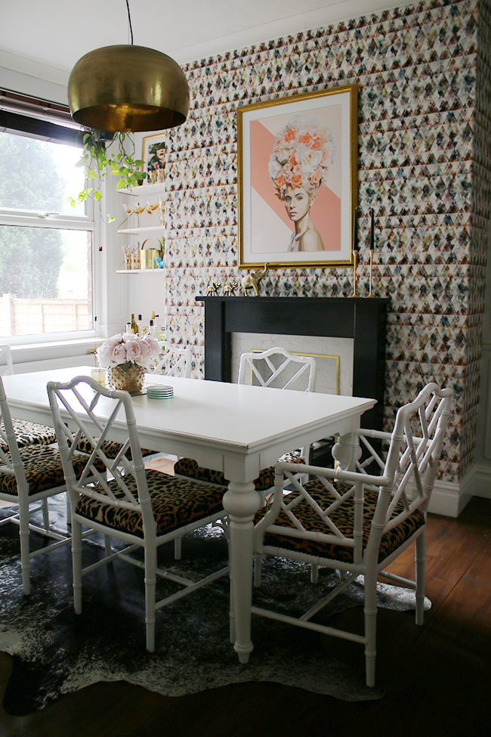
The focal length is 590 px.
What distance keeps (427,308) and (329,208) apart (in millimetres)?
901

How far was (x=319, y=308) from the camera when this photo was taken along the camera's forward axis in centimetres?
366

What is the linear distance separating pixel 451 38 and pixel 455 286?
132 centimetres

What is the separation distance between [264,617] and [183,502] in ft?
1.71

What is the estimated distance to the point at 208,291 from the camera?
420cm

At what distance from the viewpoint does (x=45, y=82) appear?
4.55 meters

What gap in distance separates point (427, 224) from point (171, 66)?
1.91 m

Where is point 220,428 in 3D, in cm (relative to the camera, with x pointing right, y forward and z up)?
(-9, 204, -21)

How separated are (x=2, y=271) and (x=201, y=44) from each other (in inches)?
87.6

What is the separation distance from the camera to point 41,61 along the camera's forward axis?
436 centimetres

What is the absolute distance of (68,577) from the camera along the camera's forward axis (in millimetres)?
2529

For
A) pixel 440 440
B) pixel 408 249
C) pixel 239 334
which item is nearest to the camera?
pixel 440 440

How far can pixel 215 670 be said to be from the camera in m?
1.89

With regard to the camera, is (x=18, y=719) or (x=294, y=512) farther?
(x=294, y=512)

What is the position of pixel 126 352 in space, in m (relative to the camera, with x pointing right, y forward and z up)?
(-0.52, 2.56, 0.07)

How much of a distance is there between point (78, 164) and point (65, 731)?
3266 mm

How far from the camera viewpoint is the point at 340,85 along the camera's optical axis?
3.57 metres

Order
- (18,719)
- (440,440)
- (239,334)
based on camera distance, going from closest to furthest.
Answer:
1. (18,719)
2. (440,440)
3. (239,334)

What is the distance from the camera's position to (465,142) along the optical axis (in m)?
3.15

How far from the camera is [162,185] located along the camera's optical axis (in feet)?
15.7

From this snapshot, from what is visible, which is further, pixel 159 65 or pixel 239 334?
pixel 239 334

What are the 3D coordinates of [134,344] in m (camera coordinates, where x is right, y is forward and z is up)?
(-0.49, 2.56, 0.11)
